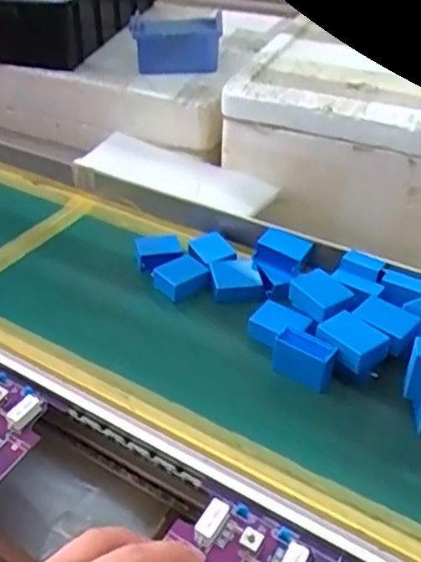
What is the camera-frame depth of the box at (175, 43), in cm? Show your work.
Edges: (132, 36), (221, 33)
Physical size parallel to the image plane ~ 10.0 cm
Size in pixels = sqrt((221 - 132)**2 + (36 - 33)**2) = 89 px
Focal length ~ 640 px
Depth = focal length * physical size / size in pixels = 640 * 10.0 / 89 = 71.9 cm
